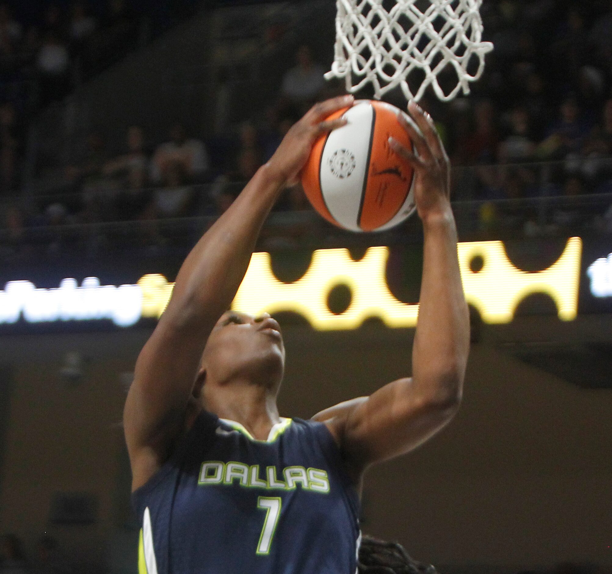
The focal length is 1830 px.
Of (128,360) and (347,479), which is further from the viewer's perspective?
(128,360)

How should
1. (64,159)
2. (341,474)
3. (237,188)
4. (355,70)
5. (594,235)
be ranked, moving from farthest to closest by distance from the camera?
(64,159) > (237,188) > (594,235) > (355,70) > (341,474)

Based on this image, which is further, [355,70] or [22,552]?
[22,552]

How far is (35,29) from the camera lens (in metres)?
18.6

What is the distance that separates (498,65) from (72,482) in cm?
444

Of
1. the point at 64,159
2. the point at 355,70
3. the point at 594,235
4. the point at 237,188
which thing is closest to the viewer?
the point at 355,70

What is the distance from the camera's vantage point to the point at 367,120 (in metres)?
4.14

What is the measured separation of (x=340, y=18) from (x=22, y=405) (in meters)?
6.93

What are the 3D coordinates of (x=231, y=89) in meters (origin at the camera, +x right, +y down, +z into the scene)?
(-0.64, -1.69, 15.68)

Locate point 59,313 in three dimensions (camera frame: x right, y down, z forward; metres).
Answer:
(-1.53, 0.16, 11.33)

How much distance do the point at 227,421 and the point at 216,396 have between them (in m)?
0.17

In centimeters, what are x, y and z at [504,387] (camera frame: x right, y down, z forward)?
(115, 58, 1062)

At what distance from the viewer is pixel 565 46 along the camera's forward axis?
44.2 feet

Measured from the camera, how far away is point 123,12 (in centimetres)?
1830

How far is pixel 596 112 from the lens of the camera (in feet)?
41.0

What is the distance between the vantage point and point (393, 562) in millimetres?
4215

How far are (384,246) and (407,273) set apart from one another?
10.0 inches

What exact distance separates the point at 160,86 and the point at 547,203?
6.95 m

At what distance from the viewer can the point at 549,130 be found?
12359mm

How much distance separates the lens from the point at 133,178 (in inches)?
553

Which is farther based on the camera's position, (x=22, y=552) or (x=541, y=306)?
(x=22, y=552)

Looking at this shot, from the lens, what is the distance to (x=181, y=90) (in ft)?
53.3

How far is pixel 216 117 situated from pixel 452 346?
11919 millimetres
